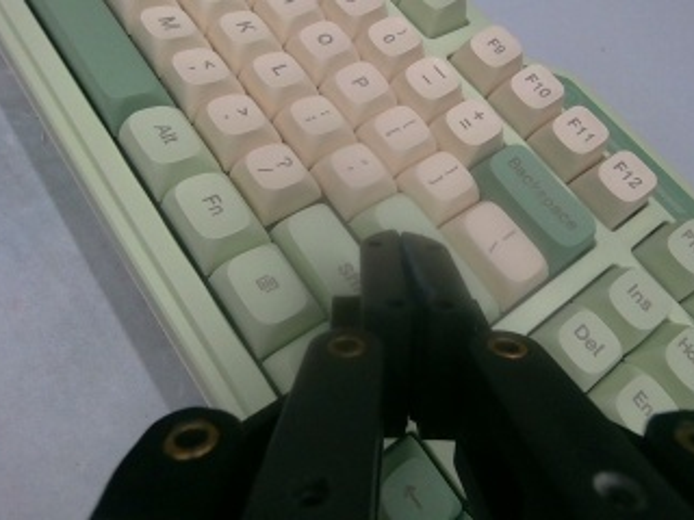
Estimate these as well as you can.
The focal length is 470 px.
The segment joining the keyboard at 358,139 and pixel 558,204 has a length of 57 mm.
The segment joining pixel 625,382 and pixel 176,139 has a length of 122 mm.
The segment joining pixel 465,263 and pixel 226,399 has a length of 65 mm.
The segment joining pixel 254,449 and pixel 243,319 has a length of 42 mm.
